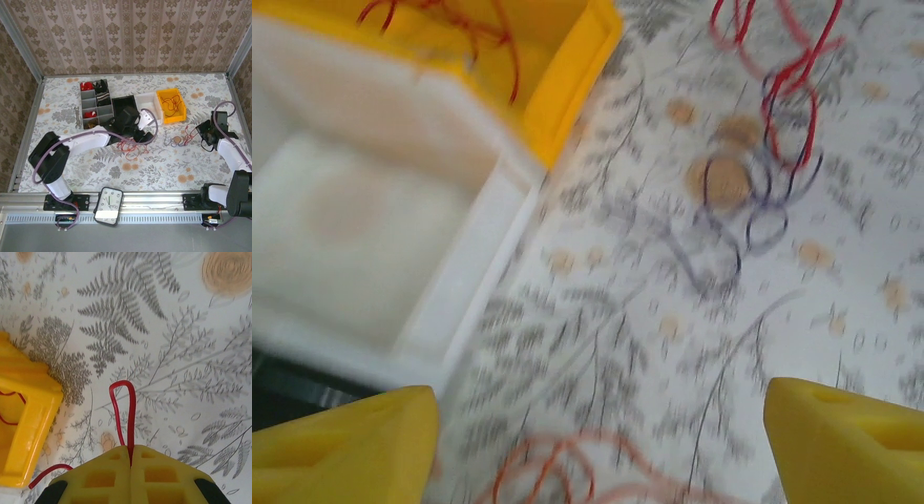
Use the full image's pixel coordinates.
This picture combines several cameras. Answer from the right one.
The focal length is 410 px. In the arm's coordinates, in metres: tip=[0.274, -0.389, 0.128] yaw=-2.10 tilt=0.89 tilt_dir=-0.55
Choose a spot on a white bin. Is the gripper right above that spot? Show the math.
White bin: at (488, 273)
Going straight down, the gripper lands at: (593, 424)
Gap right in the picture: about -0.047 m
Gap up in the picture: about 0.063 m
Picture right, in the arm's axes = (cos(yaw), sin(yaw)) = (cos(-2.10), sin(-2.10)) = (-0.505, -0.863)
Picture up, in the arm's axes = (-sin(yaw), cos(yaw)) = (0.863, -0.505)
Move = gap right * picture right + gap up * picture up = -0.047 * (-0.505, -0.863) + 0.063 * (0.863, -0.505) = (0.078, 0.009) m
Target = tip + move = (0.274, -0.389) + (0.078, 0.009) = (0.352, -0.380) m
Length of the move = sqrt(0.078^2 + 0.009^2) = 0.079 m
Lined up (within 0.02 m)? 0.079 >= 0.02, so no
